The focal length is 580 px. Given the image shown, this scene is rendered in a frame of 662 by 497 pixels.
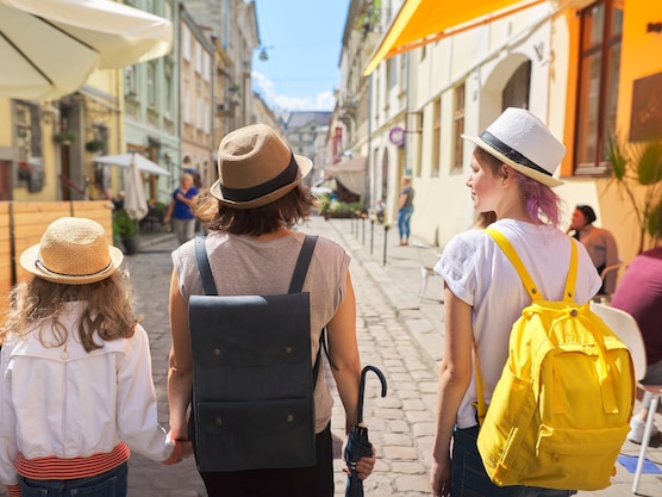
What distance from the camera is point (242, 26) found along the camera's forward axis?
50.2 metres

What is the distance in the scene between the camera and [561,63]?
7638mm

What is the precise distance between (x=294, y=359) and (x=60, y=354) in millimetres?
794

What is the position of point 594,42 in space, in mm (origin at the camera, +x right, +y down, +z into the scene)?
(3183, -2488, 7088)

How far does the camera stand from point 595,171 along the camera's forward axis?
6780 millimetres

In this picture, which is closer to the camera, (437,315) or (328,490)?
(328,490)

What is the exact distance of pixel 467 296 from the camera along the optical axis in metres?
1.69

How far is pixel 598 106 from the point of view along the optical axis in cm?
690

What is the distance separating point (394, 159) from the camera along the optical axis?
847 inches

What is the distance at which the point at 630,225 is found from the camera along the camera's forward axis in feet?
19.5

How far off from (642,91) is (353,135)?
1462 inches

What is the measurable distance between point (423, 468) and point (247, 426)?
7.09ft

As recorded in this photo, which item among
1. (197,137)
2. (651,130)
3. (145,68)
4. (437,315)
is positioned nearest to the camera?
(651,130)

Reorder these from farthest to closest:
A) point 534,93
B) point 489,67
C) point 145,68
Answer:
point 145,68
point 489,67
point 534,93

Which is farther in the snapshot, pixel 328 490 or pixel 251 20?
pixel 251 20

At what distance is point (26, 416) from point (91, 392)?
200mm

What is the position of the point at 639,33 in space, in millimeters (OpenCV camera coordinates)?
(2951, -2049, 5621)

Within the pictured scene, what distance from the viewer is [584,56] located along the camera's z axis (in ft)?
23.9

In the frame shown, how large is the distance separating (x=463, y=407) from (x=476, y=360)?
16 cm

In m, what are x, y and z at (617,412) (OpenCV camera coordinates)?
(0.72, 0.41, 1.48)

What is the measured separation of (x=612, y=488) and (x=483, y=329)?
6.87 feet

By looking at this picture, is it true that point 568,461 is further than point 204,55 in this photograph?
No

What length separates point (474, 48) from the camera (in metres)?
11.7
